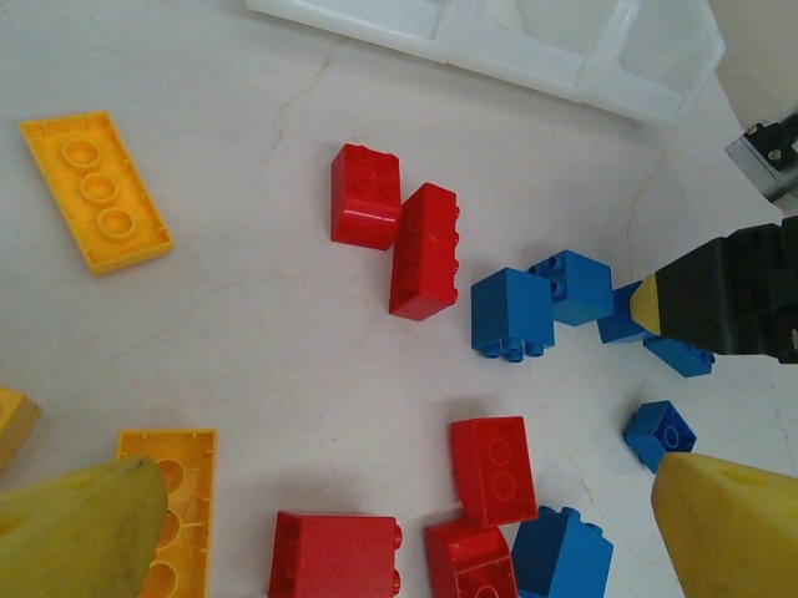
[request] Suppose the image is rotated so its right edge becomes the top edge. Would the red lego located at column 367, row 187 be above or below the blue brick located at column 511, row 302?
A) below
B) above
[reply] A
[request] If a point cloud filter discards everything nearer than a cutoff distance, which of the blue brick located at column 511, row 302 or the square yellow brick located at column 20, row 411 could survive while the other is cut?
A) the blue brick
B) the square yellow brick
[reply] A
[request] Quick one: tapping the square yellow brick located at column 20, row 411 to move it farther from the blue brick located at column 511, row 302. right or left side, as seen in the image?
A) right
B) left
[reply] A
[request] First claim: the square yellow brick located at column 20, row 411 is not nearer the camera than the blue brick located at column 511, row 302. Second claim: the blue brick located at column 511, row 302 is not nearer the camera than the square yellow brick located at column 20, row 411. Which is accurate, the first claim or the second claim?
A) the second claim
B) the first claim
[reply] A
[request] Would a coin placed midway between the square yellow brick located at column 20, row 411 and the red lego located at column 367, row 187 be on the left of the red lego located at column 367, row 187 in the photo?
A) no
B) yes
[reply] B
